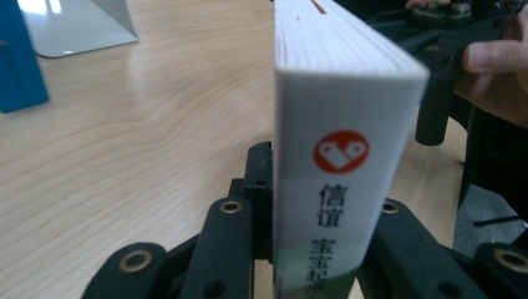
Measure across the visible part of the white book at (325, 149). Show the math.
True span ≈ 2.1 cm
Opposite edges: (275, 149), (402, 150)
Span in the image = √((402 − 275)² + (150 − 149)²) = 127 px
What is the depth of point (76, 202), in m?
0.15
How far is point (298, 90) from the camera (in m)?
0.04
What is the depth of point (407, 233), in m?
0.06
